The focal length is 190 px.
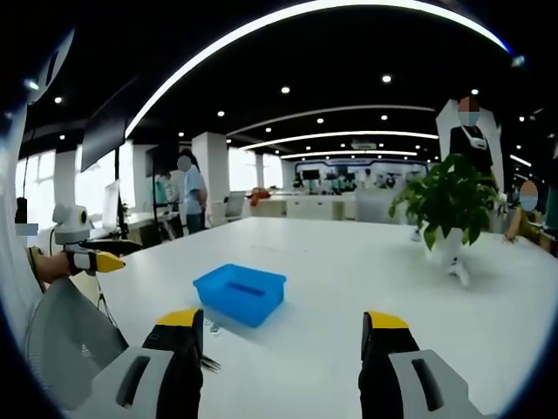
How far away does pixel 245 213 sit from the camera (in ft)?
10.61

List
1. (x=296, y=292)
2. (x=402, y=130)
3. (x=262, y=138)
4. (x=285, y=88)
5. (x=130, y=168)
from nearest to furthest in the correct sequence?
1. (x=296, y=292)
2. (x=285, y=88)
3. (x=130, y=168)
4. (x=402, y=130)
5. (x=262, y=138)

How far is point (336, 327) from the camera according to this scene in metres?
0.27

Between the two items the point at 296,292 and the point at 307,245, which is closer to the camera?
the point at 296,292

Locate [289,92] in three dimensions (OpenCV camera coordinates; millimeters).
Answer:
(149, -2265, 2611)

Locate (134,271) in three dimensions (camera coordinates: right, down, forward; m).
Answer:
(-0.504, 0.162, 0.471)

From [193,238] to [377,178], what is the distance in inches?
193.02

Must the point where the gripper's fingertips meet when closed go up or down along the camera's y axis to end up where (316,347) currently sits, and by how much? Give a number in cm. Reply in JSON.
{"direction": "down", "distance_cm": 12.8}

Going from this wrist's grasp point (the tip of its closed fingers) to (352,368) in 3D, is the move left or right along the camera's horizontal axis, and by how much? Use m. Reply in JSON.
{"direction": "right", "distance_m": 0.094}

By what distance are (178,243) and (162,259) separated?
0.653 ft

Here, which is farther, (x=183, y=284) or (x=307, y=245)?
(x=307, y=245)

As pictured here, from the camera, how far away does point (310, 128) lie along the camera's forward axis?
14.215ft

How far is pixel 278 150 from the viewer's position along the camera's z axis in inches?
204.81

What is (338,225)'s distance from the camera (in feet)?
3.31

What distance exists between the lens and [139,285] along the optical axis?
391 millimetres

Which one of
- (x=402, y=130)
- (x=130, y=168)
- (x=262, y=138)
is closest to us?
(x=130, y=168)

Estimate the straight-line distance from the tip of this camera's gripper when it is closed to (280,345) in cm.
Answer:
17.4

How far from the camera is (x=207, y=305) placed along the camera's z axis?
0.34 metres

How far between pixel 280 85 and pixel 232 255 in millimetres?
2922

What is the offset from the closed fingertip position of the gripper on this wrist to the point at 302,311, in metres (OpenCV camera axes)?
(0.038, 0.108, 0.203)

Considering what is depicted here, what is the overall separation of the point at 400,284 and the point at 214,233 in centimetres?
88.3

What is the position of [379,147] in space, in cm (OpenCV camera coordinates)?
(280.5, -215.9, 440.0)

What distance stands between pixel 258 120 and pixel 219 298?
13.553 ft

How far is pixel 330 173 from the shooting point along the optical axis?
4970 mm

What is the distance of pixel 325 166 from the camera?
507.2 centimetres

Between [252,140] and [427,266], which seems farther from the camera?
[252,140]

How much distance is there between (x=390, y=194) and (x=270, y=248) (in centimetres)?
147.0
